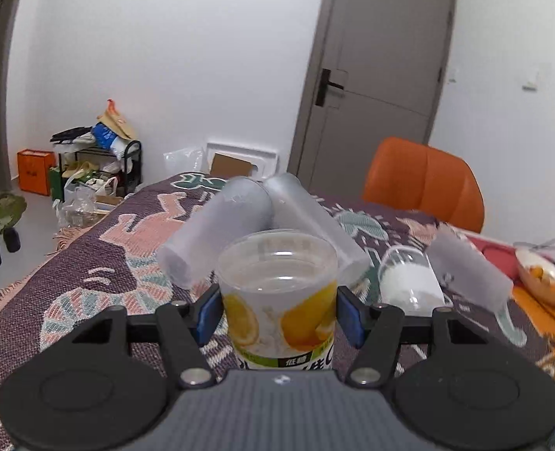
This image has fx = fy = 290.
shallower of point (x=293, y=39) and the lemon-printed cup near (x=280, y=294):
The lemon-printed cup near (x=280, y=294).
point (x=439, y=107) camera distance:
150 cm.
camera depth of point (x=281, y=311):
11 cm.
line length point (x=247, y=114) to point (x=193, y=212):
135 cm.
point (x=247, y=114) depth value:
162 cm.
dist point (x=226, y=400) to point (x=281, y=311):
6 cm.
